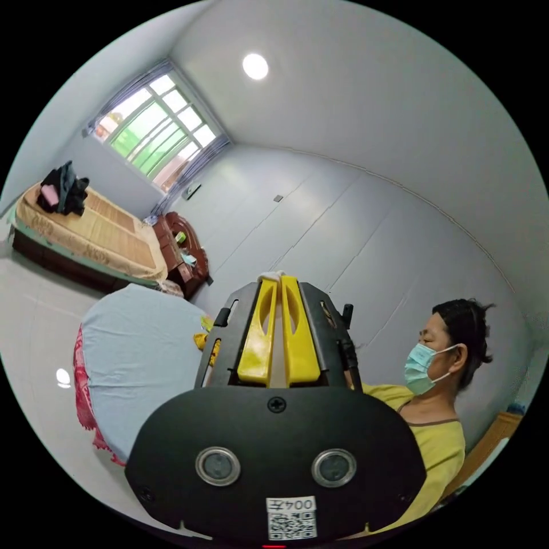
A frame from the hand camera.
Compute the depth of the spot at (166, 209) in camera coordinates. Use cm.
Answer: 323.1
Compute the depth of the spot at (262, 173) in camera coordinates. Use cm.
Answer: 252.8
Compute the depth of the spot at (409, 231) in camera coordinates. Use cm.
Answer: 145.0
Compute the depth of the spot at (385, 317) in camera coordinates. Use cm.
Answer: 139.2
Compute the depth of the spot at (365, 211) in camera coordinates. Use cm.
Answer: 171.7
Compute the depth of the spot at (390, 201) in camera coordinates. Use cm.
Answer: 162.6
